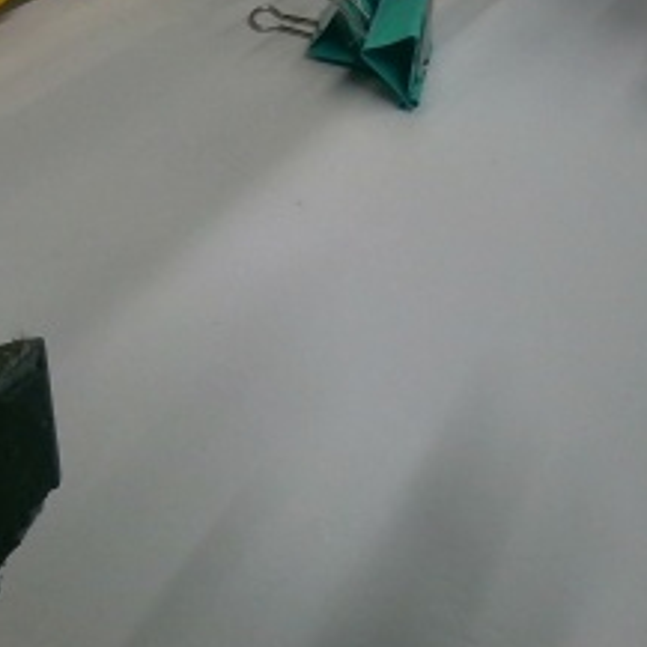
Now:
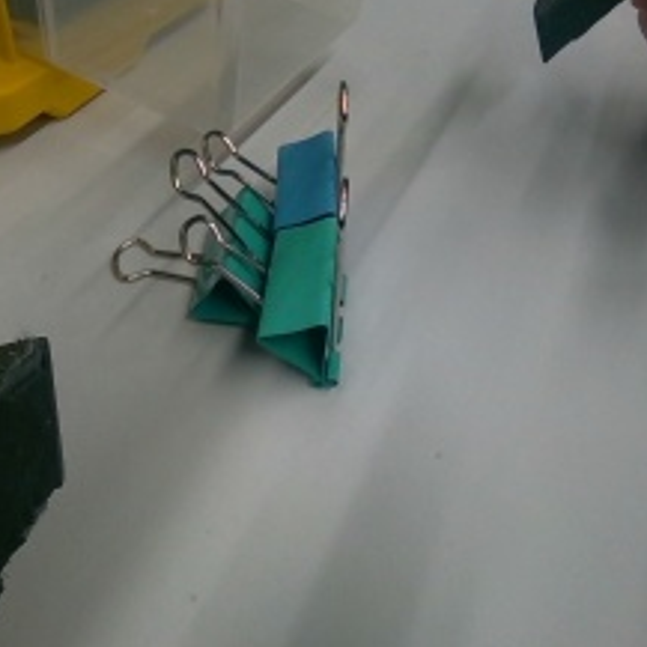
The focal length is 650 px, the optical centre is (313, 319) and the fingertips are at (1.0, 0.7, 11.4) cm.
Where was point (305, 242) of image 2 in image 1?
out of view
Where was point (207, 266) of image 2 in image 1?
out of view
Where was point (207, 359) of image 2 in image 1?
[314, 85]
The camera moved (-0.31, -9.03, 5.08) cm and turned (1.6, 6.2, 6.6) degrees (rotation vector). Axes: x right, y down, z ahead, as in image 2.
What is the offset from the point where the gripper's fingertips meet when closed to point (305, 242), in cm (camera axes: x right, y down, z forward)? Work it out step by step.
Match in image 1: out of view, so can't triangulate
Depth: about 18.8 cm
Right of the camera = (x - centre x) * depth / focal length = (305 - 313) * 18.8 / 650 = -0.2 cm
Down from the camera = (y - centre y) * depth / focal length = (242 - 319) * 18.8 / 650 = -2.2 cm
From the fingertips = (right, down, depth) - fingertips = (-0.2, -2.2, 18.8) - (1.0, 0.7, 11.4) = (-1.2, -2.9, 7.4) cm
If I closed now, would that point be between the fingertips? no
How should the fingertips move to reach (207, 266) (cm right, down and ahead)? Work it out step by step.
Match in image 1: out of view, so can't triangulate
Depth: about 19.5 cm
Right of the camera = (x - centre x) * depth / focal length = (207 - 313) * 19.5 / 650 = -3.2 cm
Down from the camera = (y - centre y) * depth / focal length = (266 - 319) * 19.5 / 650 = -1.6 cm
From the fingertips = (right, down, depth) - fingertips = (-3.2, -1.6, 19.5) - (1.0, 0.7, 11.4) = (-4.2, -2.3, 8.1) cm
If I closed now, would that point be between the fingertips? no
